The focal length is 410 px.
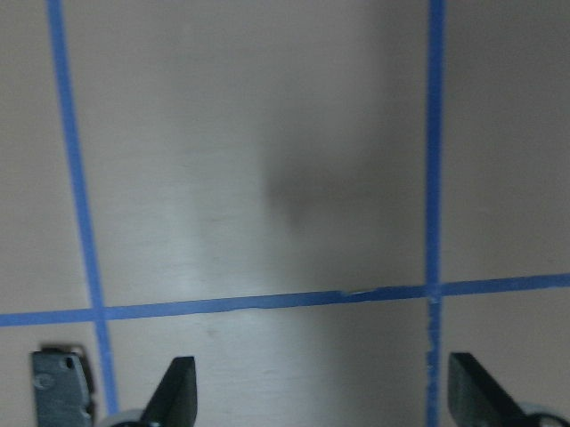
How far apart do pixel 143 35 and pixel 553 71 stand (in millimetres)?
261

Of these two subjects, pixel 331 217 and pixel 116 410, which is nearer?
pixel 331 217

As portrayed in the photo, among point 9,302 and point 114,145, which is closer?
point 114,145

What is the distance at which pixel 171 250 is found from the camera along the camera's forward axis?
0.290m

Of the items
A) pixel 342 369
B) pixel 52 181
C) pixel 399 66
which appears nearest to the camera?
pixel 399 66

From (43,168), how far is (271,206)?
158 millimetres

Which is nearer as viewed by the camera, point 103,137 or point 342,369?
point 103,137

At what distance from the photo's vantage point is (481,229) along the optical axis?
0.281 metres

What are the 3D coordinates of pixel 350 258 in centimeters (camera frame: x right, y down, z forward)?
(4.4, 3.0, 28.8)

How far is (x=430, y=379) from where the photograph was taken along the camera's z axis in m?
0.303

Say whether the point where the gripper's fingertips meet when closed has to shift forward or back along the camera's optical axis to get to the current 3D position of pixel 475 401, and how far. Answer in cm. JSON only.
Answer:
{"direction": "back", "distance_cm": 3.7}

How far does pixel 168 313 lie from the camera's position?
298 millimetres

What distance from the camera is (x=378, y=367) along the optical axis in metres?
0.303

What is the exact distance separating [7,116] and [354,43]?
233 millimetres

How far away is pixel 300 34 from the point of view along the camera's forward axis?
10.26 inches

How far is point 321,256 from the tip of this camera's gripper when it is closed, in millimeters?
131

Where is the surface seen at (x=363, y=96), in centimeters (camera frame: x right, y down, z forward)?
(4.9, -7.7, 26.7)

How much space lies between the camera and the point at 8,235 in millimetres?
291

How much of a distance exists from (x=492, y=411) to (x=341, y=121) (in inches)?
7.73

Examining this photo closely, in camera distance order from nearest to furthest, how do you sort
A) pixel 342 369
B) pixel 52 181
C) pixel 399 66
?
pixel 399 66 → pixel 52 181 → pixel 342 369

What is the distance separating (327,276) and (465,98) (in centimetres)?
14.9

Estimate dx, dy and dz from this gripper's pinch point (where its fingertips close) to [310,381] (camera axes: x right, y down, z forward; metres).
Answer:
(0.005, 0.066, 0.146)

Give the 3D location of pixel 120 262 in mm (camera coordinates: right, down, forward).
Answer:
(-118, 34, 293)

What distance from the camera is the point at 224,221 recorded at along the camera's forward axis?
285 millimetres

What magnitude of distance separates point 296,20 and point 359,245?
153 millimetres

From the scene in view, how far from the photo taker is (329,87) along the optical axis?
0.266 m

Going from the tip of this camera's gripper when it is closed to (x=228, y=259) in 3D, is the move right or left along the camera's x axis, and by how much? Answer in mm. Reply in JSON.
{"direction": "left", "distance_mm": 54}
